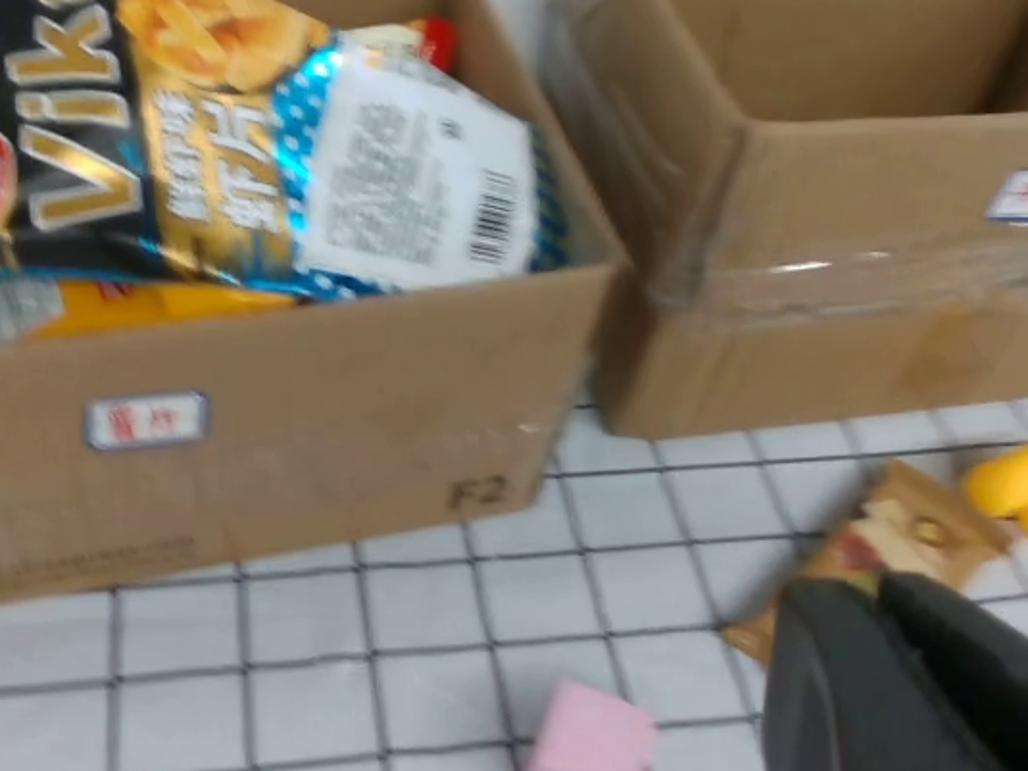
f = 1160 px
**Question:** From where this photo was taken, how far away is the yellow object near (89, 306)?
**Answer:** Around 35.5 cm

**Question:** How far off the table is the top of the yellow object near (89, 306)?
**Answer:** Around 14.5 cm

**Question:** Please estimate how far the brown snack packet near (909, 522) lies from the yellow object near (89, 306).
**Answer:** Around 35.0 cm

